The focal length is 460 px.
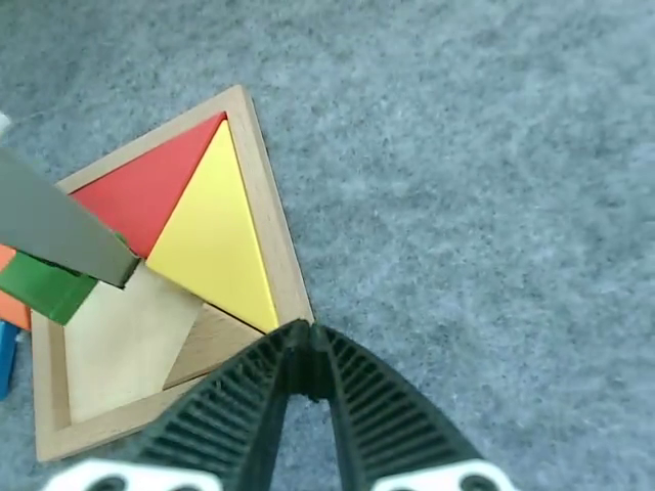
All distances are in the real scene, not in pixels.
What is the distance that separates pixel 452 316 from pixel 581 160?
0.06 meters

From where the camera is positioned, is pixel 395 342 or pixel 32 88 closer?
pixel 395 342

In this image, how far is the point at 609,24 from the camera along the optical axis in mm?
154

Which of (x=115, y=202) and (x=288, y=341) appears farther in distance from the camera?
(x=115, y=202)

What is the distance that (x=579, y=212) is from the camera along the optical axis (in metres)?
0.14

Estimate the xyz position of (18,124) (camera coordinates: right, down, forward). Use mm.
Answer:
(-175, -66, 251)

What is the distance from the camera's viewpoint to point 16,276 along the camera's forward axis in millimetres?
142

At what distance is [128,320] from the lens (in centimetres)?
18.5

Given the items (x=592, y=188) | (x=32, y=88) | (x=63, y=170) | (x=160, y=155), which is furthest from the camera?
(x=32, y=88)

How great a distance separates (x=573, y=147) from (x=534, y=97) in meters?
0.02

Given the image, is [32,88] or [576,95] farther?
[32,88]

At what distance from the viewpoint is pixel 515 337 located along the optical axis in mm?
137

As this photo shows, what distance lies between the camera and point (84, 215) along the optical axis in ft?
0.44

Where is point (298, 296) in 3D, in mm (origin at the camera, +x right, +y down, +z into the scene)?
(-14, 17, 155)

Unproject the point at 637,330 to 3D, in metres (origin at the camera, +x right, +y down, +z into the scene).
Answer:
(0.082, 0.023, 0.127)

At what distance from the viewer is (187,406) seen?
0.301 ft

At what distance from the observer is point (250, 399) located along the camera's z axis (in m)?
0.10

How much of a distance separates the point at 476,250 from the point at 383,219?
34 millimetres

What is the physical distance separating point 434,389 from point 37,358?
0.16m

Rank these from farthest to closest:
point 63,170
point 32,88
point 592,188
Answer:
point 32,88 > point 63,170 > point 592,188

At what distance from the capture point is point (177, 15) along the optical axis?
0.756 ft

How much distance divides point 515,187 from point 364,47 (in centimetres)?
8.5

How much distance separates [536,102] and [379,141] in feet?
0.18
